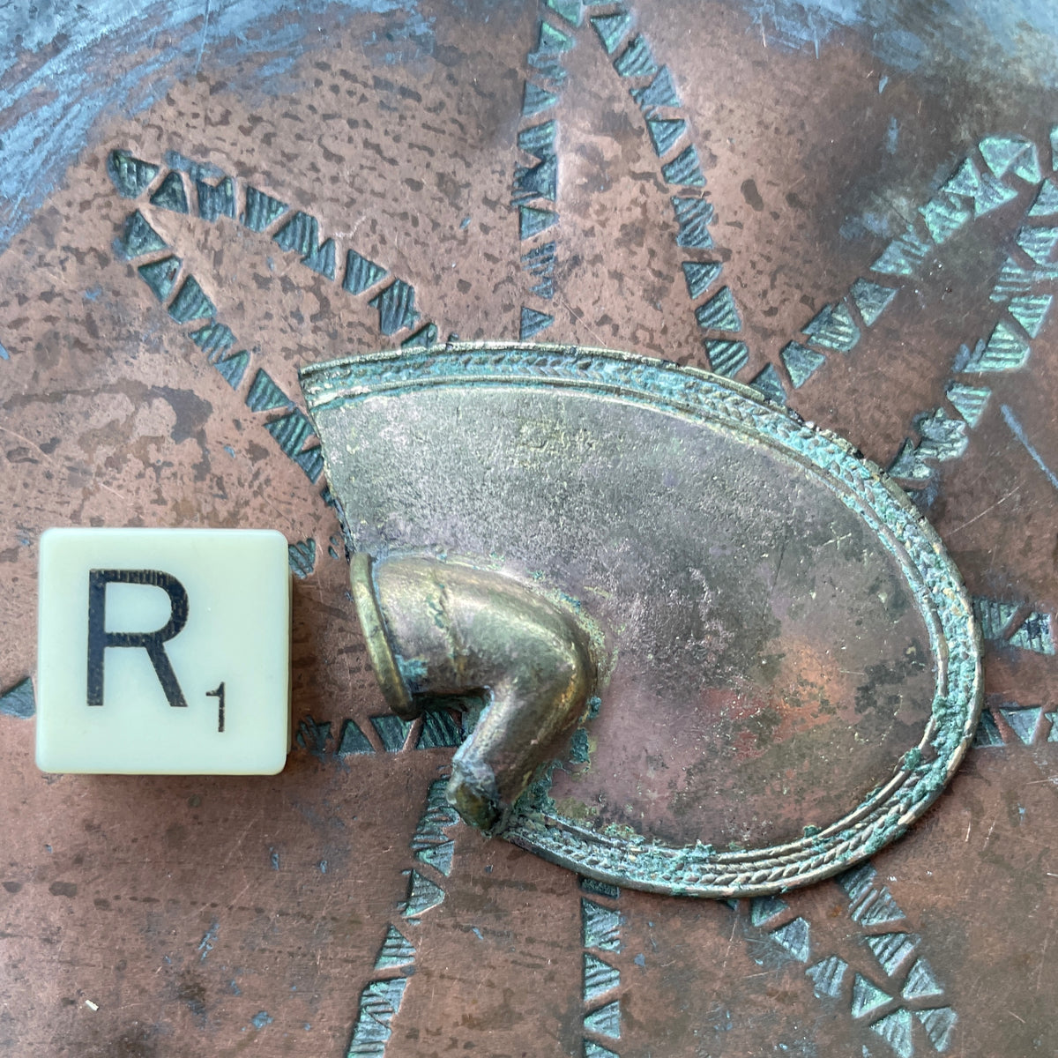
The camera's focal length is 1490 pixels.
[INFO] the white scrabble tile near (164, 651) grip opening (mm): 19
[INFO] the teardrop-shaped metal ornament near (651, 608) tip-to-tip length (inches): 2.3
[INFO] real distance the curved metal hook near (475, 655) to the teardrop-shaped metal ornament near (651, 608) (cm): 1.5
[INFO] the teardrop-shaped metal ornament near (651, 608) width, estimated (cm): 4.0
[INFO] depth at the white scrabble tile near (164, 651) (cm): 11.1
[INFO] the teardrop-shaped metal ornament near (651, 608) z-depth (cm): 11.6
